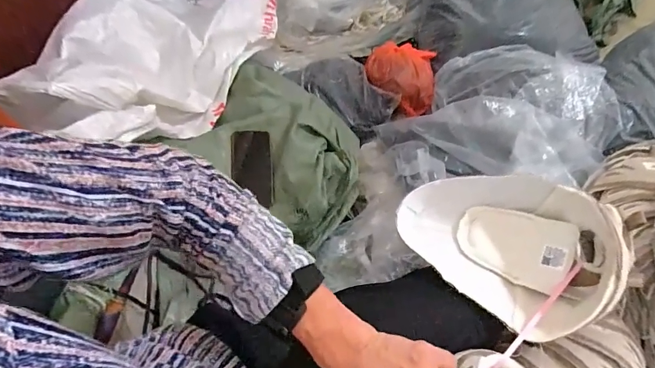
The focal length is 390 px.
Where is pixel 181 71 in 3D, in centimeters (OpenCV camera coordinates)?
(-31.5, -24.5, 89.4)

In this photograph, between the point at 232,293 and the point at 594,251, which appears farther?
the point at 594,251

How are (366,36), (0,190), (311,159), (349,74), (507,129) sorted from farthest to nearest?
1. (366,36)
2. (349,74)
3. (507,129)
4. (311,159)
5. (0,190)

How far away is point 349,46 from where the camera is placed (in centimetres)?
126.0

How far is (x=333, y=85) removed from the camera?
1004mm

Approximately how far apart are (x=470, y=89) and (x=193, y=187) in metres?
0.746

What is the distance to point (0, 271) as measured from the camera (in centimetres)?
21.2

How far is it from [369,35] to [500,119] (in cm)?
59.8

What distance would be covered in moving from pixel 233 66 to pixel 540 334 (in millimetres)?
802

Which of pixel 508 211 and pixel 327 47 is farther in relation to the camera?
pixel 327 47

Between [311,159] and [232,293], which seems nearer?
[232,293]

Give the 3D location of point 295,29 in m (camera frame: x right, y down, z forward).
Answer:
(-0.096, -0.479, 1.261)

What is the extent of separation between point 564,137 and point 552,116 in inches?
2.03

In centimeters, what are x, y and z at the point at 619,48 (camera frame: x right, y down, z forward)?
(82.6, -38.2, 108.0)

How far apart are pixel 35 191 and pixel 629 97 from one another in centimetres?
115.6

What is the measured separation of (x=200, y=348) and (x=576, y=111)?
0.872 meters

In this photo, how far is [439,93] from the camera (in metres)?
0.921

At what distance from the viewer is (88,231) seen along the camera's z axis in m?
0.248

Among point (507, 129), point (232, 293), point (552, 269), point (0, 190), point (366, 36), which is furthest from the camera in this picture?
point (366, 36)

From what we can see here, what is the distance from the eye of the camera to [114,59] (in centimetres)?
85.6

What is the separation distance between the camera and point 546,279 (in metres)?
0.440

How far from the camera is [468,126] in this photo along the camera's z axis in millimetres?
828

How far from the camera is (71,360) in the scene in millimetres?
185
